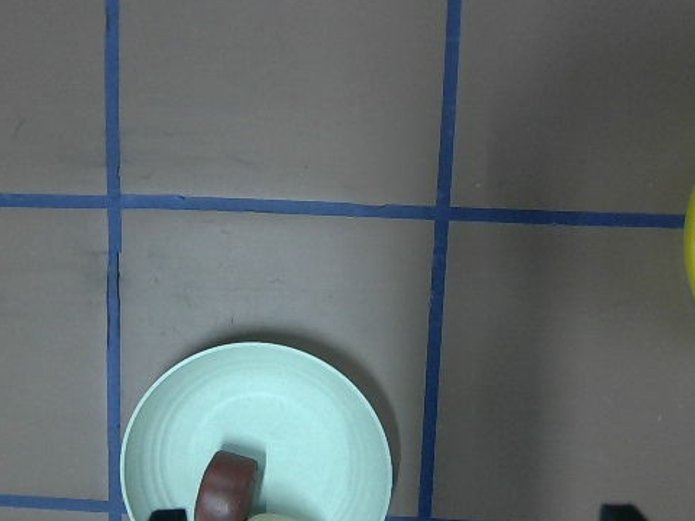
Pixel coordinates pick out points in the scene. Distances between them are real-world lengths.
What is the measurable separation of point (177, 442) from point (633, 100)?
1.367 ft

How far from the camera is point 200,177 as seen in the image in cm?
49.0

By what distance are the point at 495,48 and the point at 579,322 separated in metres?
0.206

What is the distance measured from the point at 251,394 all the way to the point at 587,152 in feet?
0.991

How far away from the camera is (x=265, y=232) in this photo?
492 mm

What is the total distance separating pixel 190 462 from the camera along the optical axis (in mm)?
509

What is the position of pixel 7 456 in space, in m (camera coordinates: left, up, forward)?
(0.265, -0.153, 0.515)

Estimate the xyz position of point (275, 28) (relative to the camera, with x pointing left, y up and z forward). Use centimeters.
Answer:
(5.1, 16.4, 47.8)

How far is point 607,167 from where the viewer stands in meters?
0.481

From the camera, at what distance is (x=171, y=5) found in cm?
47.8

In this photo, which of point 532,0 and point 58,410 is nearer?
point 532,0

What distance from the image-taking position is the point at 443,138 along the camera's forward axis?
1.583 feet

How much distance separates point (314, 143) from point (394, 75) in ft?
0.242

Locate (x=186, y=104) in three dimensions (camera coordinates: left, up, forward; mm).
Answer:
(116, 112, 485)

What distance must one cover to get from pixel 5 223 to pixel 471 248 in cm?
34.6

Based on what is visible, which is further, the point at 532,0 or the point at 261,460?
the point at 261,460

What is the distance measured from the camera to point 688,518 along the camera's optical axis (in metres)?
0.505

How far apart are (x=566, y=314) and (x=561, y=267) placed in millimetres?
36

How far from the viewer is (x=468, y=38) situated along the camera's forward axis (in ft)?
1.560

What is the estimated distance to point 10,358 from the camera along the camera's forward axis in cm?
50.7

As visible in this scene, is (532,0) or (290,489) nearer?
(532,0)
